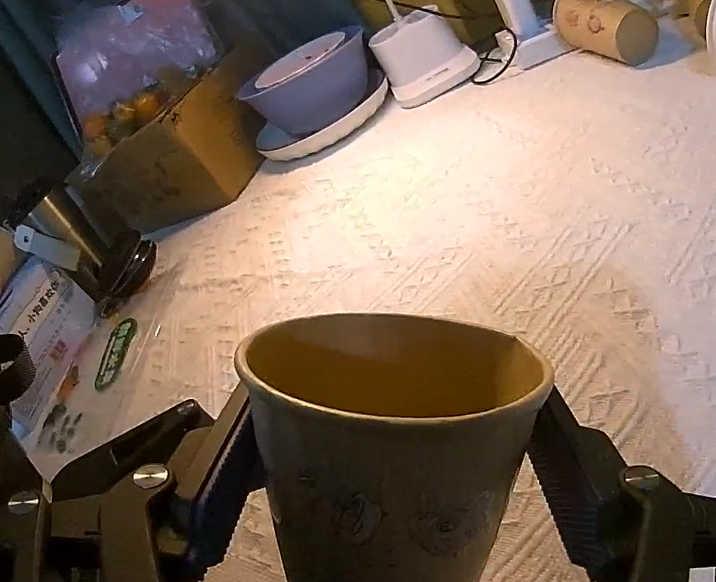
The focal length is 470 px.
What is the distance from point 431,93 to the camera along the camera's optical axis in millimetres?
457

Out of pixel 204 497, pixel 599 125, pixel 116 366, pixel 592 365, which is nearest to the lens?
pixel 204 497

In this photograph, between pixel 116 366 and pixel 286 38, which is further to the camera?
pixel 286 38

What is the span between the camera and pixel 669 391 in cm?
15.7

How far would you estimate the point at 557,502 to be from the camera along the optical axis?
0.273 feet

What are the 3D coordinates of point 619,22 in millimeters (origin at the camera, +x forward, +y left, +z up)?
(290, -206, 213)

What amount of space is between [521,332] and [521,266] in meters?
0.045

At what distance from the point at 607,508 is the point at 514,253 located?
0.205 meters

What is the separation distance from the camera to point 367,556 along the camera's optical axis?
0.275 ft

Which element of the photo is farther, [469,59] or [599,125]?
[469,59]

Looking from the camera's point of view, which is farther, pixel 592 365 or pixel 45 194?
pixel 45 194

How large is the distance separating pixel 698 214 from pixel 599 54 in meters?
0.245

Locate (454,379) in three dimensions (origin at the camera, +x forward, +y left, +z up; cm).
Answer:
(12.6, -2.6, -2.4)

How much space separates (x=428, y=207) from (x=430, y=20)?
0.860 ft

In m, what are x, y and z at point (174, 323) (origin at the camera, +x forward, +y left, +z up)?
(0.402, 0.165, -0.031)

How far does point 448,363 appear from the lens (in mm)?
127

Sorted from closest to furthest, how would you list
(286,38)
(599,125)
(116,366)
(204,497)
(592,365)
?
(204,497), (592,365), (599,125), (116,366), (286,38)

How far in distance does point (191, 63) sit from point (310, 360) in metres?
0.529

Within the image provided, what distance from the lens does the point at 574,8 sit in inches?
12.95

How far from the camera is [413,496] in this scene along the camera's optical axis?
78 millimetres

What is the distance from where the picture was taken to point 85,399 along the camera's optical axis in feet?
1.312

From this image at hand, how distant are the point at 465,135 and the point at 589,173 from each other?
0.445 ft

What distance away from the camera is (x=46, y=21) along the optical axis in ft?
1.697
